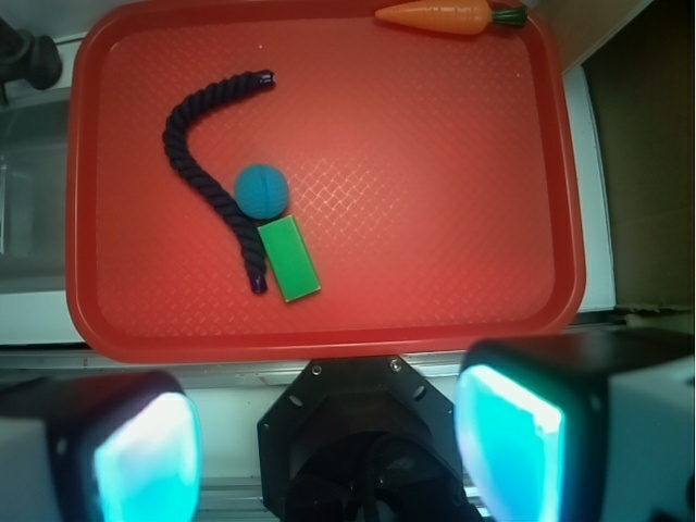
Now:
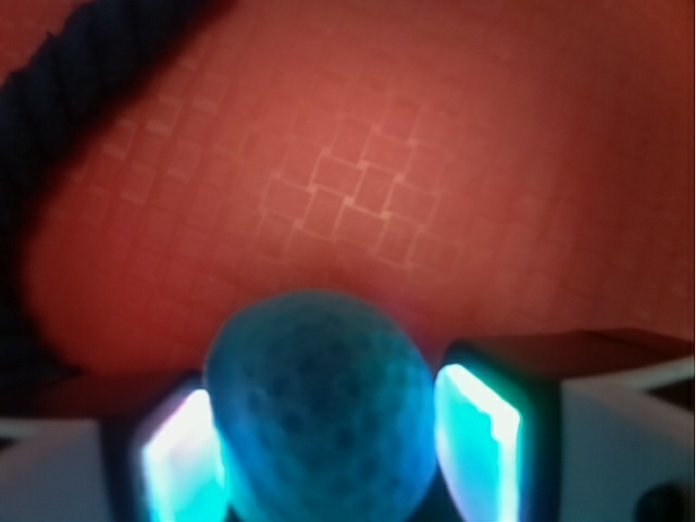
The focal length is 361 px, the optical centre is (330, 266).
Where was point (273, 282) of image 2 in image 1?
[253, 159]
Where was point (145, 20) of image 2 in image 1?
[249, 86]
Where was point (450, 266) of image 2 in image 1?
[298, 173]
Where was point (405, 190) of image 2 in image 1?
[294, 150]
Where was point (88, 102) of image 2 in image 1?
[227, 99]
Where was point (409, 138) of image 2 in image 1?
[301, 138]
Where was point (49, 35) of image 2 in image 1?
[224, 79]
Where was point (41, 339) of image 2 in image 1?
[187, 150]
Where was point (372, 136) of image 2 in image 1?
[292, 134]
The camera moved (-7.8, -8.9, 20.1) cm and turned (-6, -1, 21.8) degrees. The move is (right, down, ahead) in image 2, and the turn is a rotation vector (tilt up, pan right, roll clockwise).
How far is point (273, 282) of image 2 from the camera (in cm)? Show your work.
Match in image 1: (253, 159)
Lens distortion: small
Without the rotation = (253, 159) rotated by (6, 1, -21.8) degrees = (215, 155)
Shift in y = 155 - 282 = -127 px
Pixels from centre = 155 - 266 = -111 px
Depth = (focal length * move down - pixels from centre * move ahead) / shift = (361 * (-8.9) - (-111) * 20.1) / (-127) = (-3212.9 - (-2231.1)) / (-127) = -981.8 / (-127) = 7.7 cm
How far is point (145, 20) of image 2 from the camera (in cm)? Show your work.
Match in image 1: (249, 86)
Lens distortion: too large to triangulate
Estimated depth: about 6.6 cm
